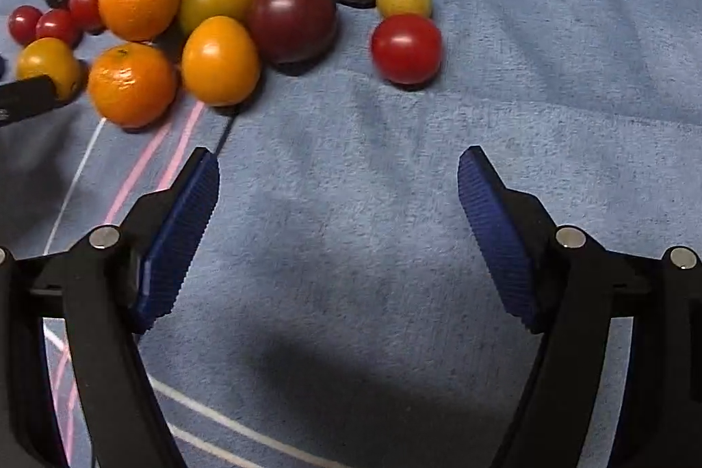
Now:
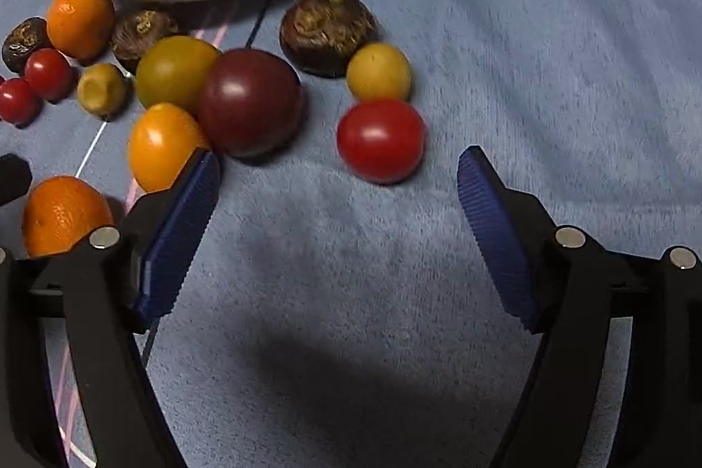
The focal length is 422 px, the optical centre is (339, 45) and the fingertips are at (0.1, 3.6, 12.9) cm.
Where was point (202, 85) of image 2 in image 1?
[250, 2]
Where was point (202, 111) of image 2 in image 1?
[252, 23]
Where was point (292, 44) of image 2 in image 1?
out of view
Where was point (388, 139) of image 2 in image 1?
[414, 43]
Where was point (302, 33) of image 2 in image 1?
out of view
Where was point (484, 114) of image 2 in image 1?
[490, 38]
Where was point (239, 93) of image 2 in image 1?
[286, 6]
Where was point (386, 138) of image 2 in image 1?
[412, 43]
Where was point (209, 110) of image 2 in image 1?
[257, 22]
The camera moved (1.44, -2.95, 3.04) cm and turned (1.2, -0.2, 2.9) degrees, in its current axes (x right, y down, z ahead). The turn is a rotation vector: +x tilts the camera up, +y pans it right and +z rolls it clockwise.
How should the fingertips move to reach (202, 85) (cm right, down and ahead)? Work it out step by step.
In image 1: (250, 2)
Lens distortion: small
With the camera's turn undone = (250, 2) rotated by (-1.2, 0.2, -2.9) degrees = (250, 15)
Parallax in y = 15 - 85 = -70 px
Pixels from centre = 15 - 45 = -30 px
Depth = (focal length * move down - pixels from centre * move ahead) / parallax = (422 * (-2.95) - (-30) * 3.04) / (-70) = (-1244.9 - (-91.2)) / (-70) = -1153.7 / (-70) = 16.5 cm
Right of the camera: about -5.5 cm
Down from the camera: about 1.6 cm
From the fingertips = (right, down, depth) - fingertips = (-5.5, 1.6, 16.5) - (0.1, 3.6, 12.9) = (-5.6, -2.0, 3.6) cm
Between the fingers? no
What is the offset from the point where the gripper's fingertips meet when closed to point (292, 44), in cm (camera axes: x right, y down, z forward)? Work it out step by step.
In image 1: out of view, so can't triangulate
Depth: about 18.0 cm
Right of the camera = (x - centre x) * depth / focal length = (292 - 339) * 18.0 / 422 = -2.0 cm
Down from the camera = (y - centre y) * depth / focal length = (44 - 45) * 18.0 / 422 = 0.0 cm
From the fingertips = (right, down, depth) - fingertips = (-2.0, 0.0, 18.0) - (0.1, 3.6, 12.9) = (-2.1, -3.6, 5.1) cm
Between the fingers? no
